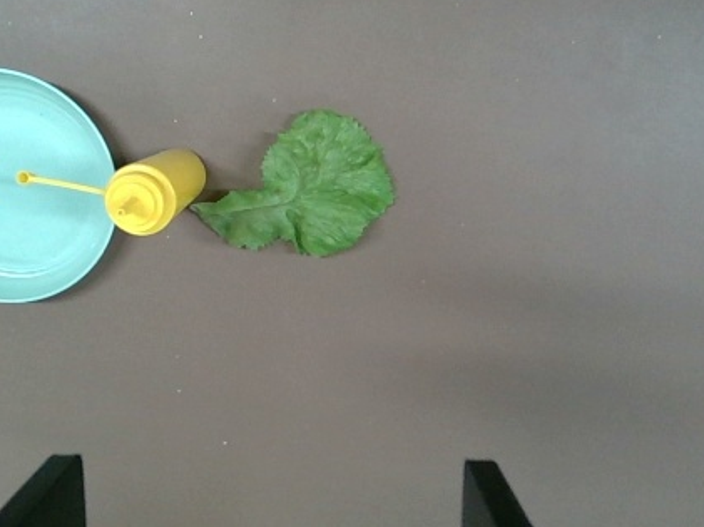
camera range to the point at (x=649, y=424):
62.6 centimetres.
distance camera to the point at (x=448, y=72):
54.1 centimetres.
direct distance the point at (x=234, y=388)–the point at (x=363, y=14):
35.2 centimetres.
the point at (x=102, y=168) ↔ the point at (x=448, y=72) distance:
30.3 centimetres.
